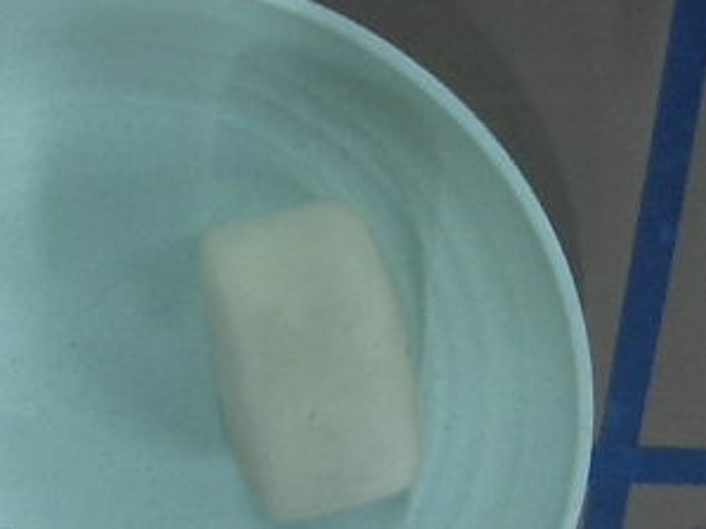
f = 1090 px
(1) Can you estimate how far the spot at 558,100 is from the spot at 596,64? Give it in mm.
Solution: Roughly 11 mm
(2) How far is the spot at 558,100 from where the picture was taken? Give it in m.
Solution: Roughly 0.236 m
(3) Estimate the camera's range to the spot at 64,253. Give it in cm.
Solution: Roughly 22.4 cm
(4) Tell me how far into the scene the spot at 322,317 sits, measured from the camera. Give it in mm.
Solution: Roughly 229 mm
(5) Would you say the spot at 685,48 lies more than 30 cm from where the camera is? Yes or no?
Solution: No
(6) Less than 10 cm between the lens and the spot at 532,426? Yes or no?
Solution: No
